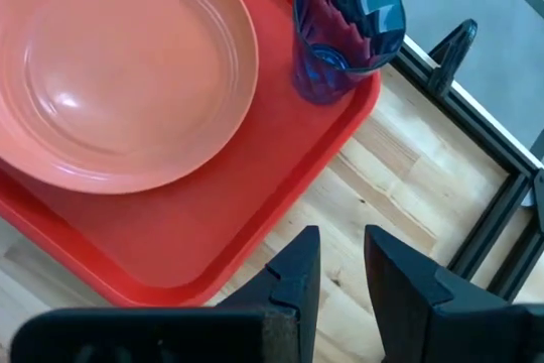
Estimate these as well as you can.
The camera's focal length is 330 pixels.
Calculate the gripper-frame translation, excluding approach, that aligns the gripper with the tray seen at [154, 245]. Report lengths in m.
Correction is 0.164 m left and 0.110 m down.
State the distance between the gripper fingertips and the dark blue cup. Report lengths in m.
0.251 m.
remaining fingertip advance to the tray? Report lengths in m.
Roughly 0.173 m ahead of the tips.
